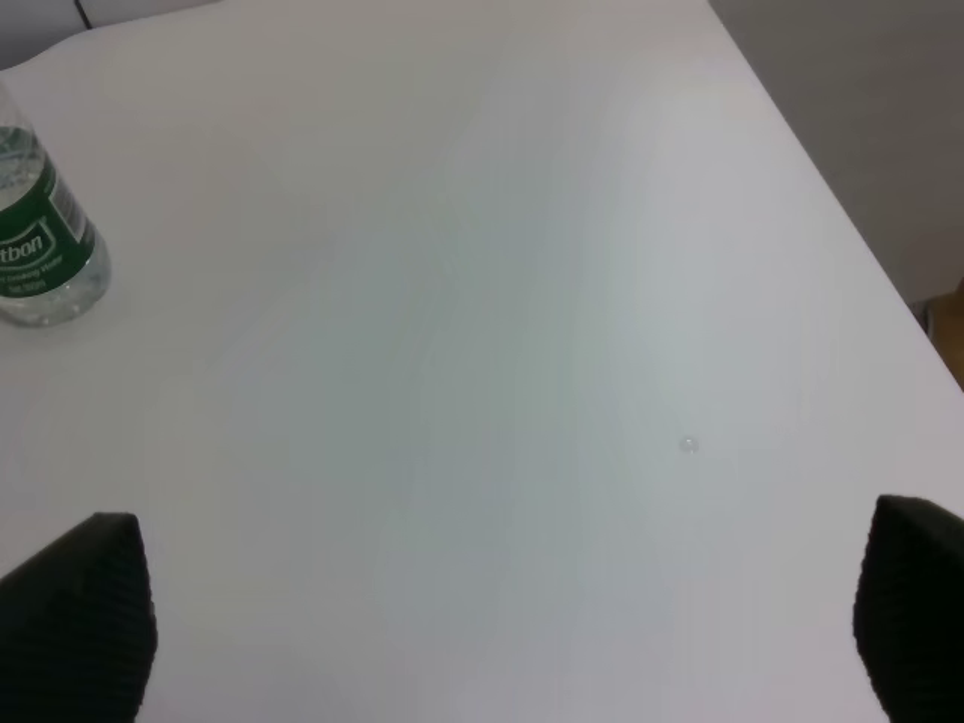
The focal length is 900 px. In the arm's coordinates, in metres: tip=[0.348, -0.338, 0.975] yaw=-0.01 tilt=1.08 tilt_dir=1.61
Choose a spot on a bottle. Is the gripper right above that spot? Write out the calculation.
Bottle: at (38, 249)
Spot straight below the gripper: below the picture
Offset right in the picture ~ -0.225 m
Offset up in the picture ~ 0.261 m
Picture right, in the arm's axes = (cos(yaw), sin(yaw)) = (cos(-0.01), sin(-0.01)) = (1.000, -0.010)
Picture up, in the arm's axes = (-sin(yaw), cos(yaw)) = (0.010, 1.000)
Move = offset right * picture right + offset up * picture up = -0.225 * (1.000, -0.010) + 0.261 * (0.010, 1.000) = (-0.222, 0.263) m
Target = tip + move = (0.348, -0.338) + (-0.222, 0.263) = (0.126, -0.075) m
Length of the move = sqrt((-0.222)**2 + 0.263**2) = 0.344 m
Lined up (within 0.02 m)? 0.344 >= 0.02, so no
